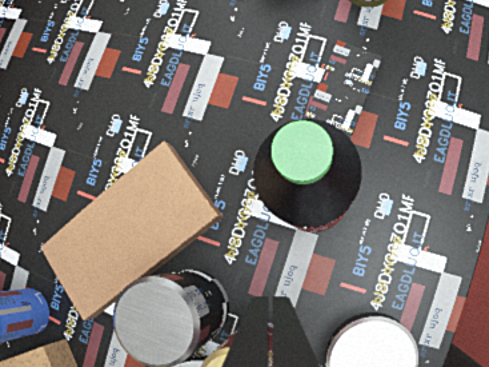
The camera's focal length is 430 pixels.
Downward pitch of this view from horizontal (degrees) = 77°
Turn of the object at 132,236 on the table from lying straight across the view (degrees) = 37°
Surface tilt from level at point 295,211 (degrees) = 63°
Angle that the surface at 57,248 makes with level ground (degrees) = 0°
